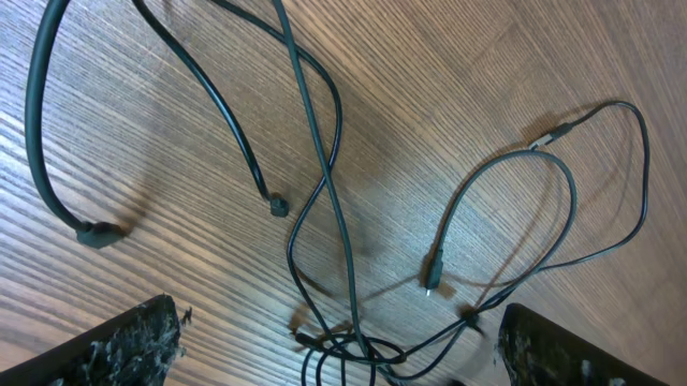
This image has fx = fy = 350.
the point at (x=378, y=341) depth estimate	29.3 cm
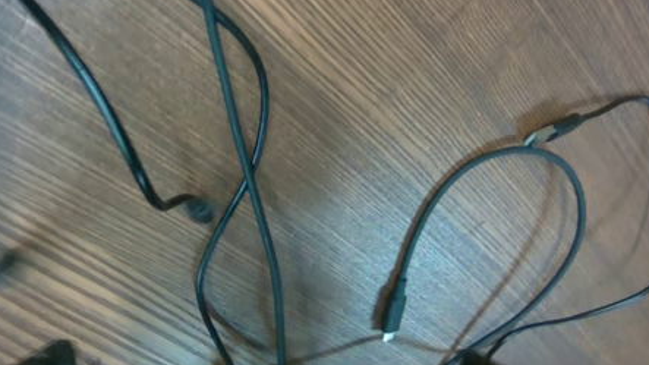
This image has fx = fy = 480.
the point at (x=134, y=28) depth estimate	17.9 cm
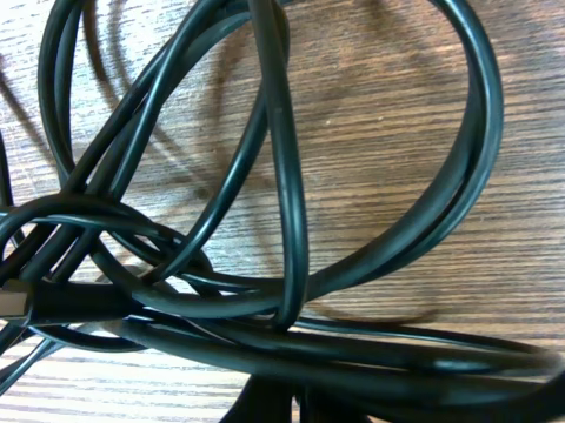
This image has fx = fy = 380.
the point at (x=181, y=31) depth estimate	8.5 cm
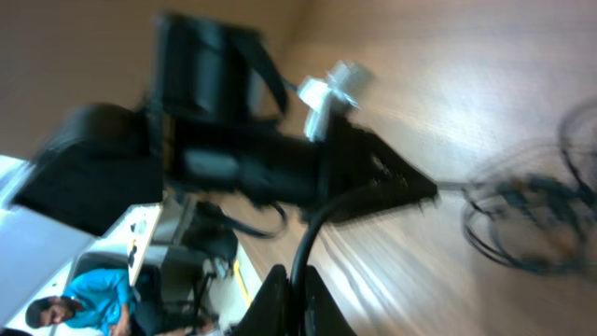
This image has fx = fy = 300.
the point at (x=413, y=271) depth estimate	38.6 cm
